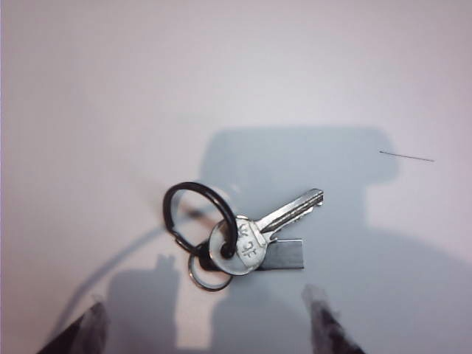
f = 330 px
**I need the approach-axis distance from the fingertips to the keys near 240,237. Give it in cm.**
4.1 centimetres

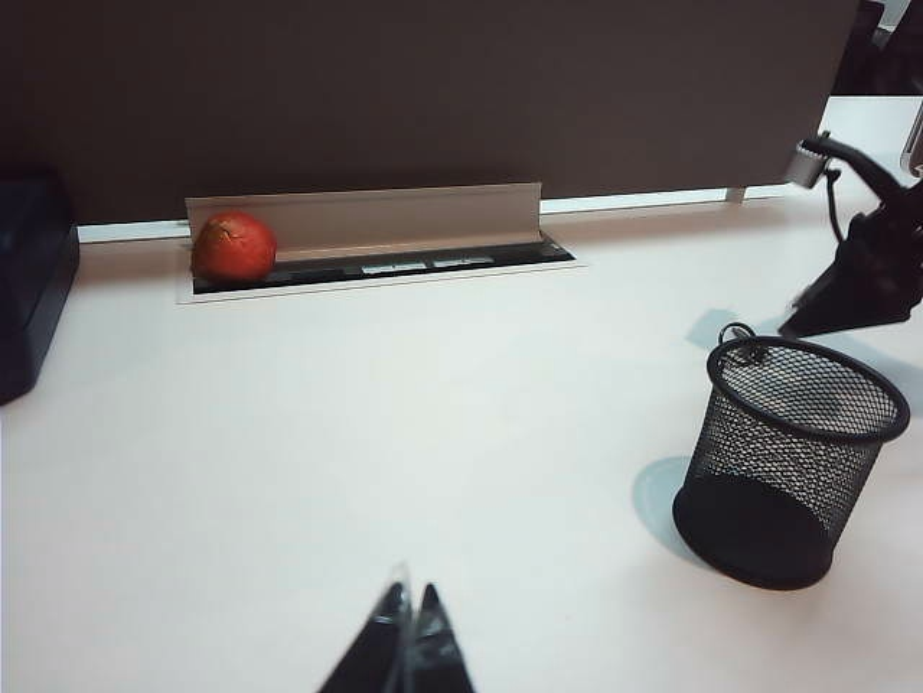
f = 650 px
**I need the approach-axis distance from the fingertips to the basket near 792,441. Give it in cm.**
16.5 centimetres

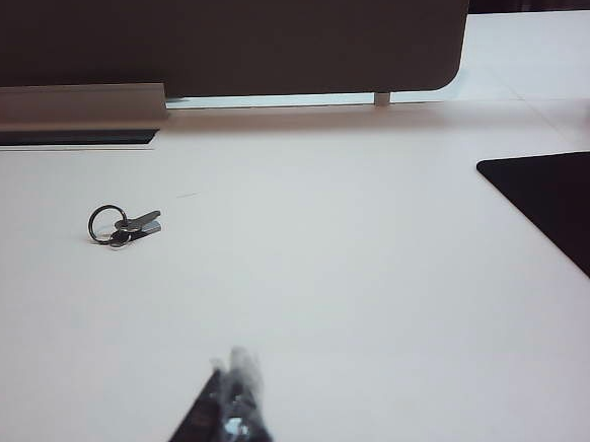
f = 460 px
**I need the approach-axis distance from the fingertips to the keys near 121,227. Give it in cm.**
27.8 centimetres

